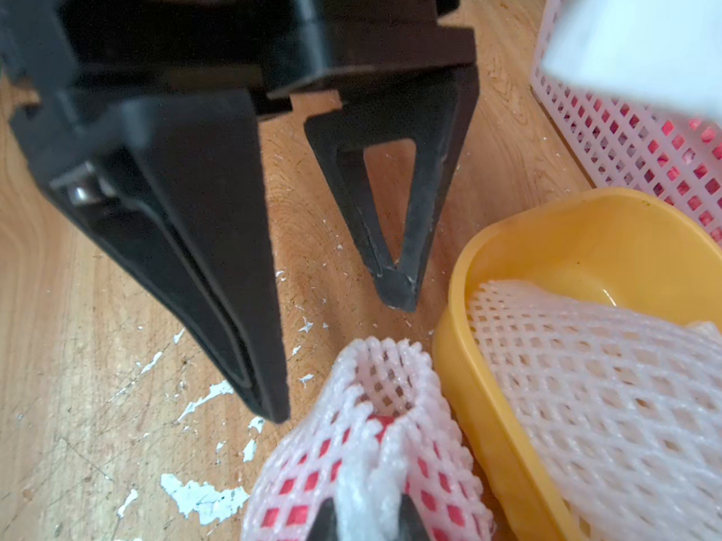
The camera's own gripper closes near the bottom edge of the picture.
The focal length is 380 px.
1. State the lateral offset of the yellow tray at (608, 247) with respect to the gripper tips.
Right 14.8 centimetres.
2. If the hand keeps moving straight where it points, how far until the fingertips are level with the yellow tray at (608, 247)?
~16.5 centimetres.
